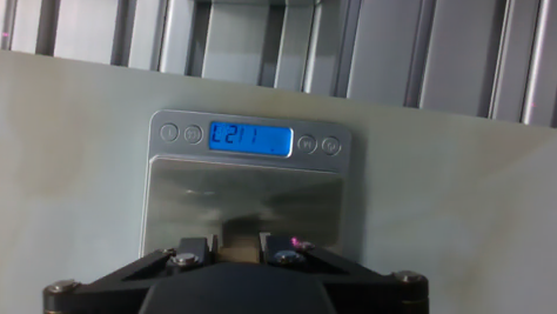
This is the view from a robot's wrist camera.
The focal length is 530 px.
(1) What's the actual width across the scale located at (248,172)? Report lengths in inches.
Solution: 2.4 in
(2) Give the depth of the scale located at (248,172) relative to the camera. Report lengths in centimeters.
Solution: 27.1 cm
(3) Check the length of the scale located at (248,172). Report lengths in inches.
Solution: 4.0 in
